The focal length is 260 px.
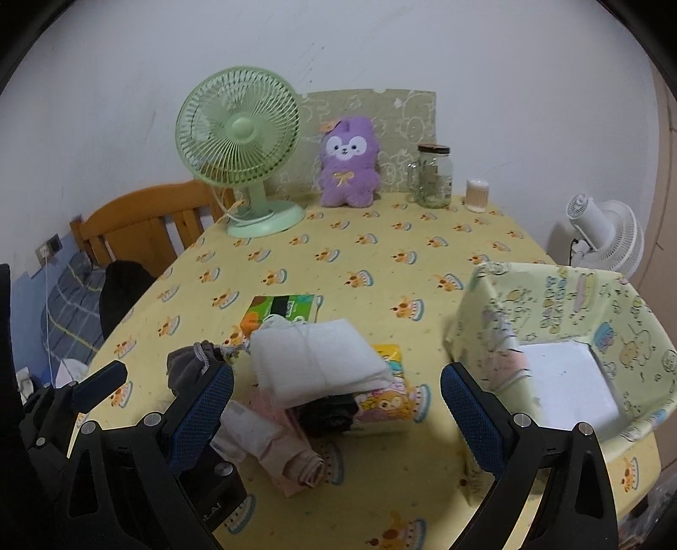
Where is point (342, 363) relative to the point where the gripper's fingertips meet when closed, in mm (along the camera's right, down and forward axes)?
(3, 11, 40)

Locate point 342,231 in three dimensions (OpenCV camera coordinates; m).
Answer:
(0.011, -0.110, 0.468)

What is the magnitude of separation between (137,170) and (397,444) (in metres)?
1.005

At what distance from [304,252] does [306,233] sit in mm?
76

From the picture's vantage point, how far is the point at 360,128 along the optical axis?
51.3 centimetres

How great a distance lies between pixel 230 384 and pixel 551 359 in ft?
0.896

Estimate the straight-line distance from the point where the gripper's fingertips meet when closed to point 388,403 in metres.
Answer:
0.070

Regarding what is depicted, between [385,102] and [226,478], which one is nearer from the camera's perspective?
[226,478]

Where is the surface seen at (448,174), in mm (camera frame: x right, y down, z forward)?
(245, -256, 492)

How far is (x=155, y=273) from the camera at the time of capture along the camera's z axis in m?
0.853

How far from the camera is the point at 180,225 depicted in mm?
726

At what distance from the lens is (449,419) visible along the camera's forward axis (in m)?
0.178

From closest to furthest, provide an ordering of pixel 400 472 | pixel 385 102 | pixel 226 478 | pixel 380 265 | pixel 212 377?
pixel 226 478, pixel 212 377, pixel 400 472, pixel 380 265, pixel 385 102

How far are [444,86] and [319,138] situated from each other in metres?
0.352

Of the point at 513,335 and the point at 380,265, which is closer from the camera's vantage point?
the point at 513,335

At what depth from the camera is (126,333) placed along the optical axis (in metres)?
0.285

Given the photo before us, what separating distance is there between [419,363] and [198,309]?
11.18 inches

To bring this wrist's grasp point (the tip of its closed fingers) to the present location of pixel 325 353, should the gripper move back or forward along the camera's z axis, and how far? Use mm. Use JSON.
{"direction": "forward", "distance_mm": 44}

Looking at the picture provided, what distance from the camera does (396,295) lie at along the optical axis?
309mm

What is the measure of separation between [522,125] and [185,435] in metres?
0.841

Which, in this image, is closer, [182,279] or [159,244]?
[182,279]

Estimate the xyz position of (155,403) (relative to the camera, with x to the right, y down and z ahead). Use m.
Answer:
(-0.185, 0.114, 0.202)

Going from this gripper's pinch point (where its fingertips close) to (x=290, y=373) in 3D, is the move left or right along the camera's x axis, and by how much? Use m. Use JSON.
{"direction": "left", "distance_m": 0.029}

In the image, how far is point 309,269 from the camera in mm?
371

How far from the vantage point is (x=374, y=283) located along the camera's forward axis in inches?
13.09

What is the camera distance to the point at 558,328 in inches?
7.26

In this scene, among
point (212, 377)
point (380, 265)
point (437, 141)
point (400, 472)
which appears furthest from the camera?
point (437, 141)
